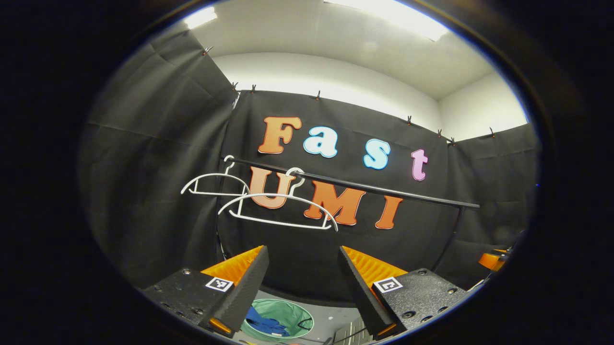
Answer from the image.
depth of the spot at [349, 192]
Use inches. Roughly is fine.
35 in.
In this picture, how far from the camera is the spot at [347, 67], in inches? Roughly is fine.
40 in.
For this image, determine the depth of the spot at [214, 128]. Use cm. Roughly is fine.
101 cm.
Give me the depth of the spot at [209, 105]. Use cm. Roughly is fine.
89 cm.
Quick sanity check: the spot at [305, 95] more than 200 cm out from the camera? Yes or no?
No.
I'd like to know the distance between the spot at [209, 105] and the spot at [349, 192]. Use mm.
1227 mm.
